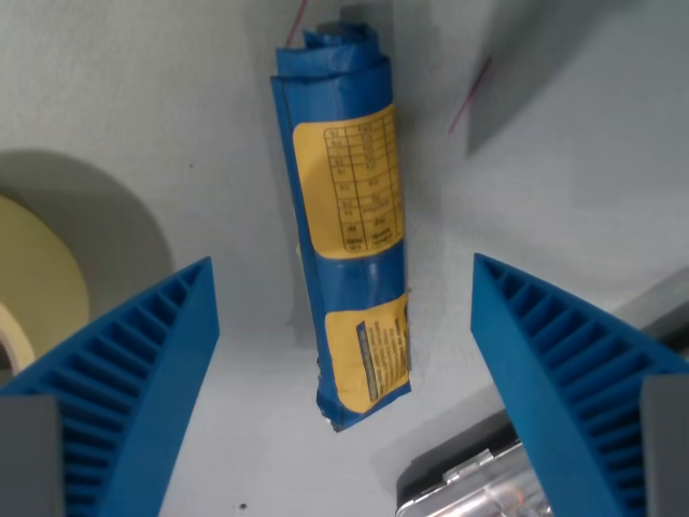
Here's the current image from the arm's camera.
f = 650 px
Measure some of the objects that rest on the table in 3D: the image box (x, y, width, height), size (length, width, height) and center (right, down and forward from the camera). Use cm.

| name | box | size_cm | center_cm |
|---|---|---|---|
| blue wrapped packet | [271, 24, 139, 406] | [14.7, 3.8, 3.1] | [0.2, -0.6, 23.8] |

